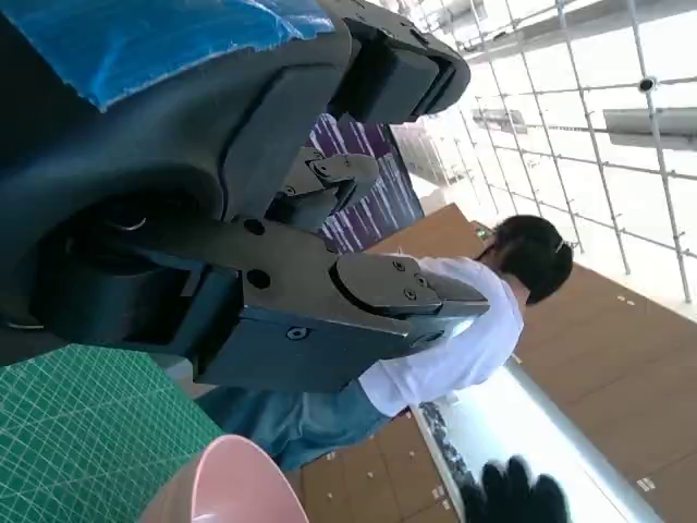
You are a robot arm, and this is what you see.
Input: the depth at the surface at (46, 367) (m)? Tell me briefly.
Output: Maybe 0.32 meters.
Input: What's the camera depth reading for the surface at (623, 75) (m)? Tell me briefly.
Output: Around 2.51 meters.
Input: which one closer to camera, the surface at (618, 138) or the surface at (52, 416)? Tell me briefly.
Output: the surface at (52, 416)
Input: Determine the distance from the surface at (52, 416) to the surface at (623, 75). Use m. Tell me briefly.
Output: About 3.13 meters, straight-line.
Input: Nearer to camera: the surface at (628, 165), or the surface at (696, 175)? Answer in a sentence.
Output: It's the surface at (696, 175).
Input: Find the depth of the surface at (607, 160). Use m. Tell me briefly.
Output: Roughly 2.93 meters.
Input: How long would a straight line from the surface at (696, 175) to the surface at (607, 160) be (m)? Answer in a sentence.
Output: That's roughly 0.63 meters.
